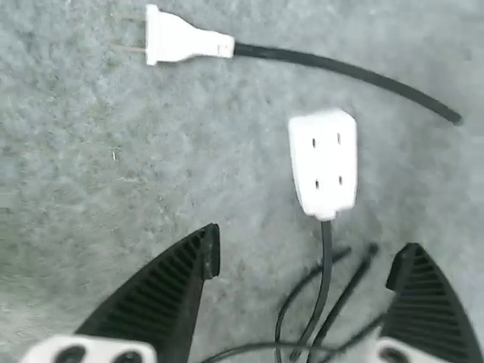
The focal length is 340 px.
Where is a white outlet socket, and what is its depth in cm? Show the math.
Position in the image: (324, 162)
Edges: (292, 167), (357, 162)
Apparent size = sqrt((357 - 292)^2 + (167 - 162)^2) = 65 px
Actual size ≈ 3.6 cm
Distance = focal length * actual size / apparent size = 340 * 3.6 / 65 = 18.8 cm
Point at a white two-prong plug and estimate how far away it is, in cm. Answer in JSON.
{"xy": [178, 41], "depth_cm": 16.0}
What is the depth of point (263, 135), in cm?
18.3
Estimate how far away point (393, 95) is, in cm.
18.1
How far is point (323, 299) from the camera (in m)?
0.229
